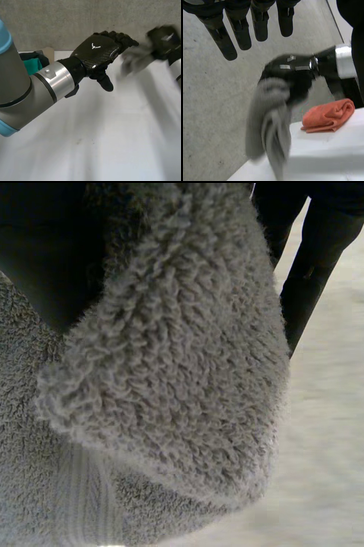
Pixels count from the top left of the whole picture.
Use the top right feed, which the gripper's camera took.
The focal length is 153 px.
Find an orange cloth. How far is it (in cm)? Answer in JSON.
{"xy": [329, 115], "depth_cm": 60.3}
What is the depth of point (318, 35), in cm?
180.3
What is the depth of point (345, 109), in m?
0.65
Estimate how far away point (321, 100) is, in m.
1.44
